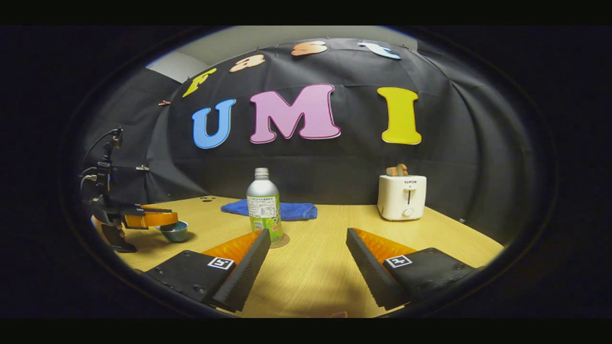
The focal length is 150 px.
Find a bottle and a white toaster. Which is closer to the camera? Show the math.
Bottle: pixel (262, 191), depth: about 27.1 cm
White toaster: pixel (402, 189), depth: about 34.7 cm
Depths: 27.1 < 34.7
Closer to the camera: bottle
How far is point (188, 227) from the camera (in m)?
0.300
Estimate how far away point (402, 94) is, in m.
0.436
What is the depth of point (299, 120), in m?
0.542
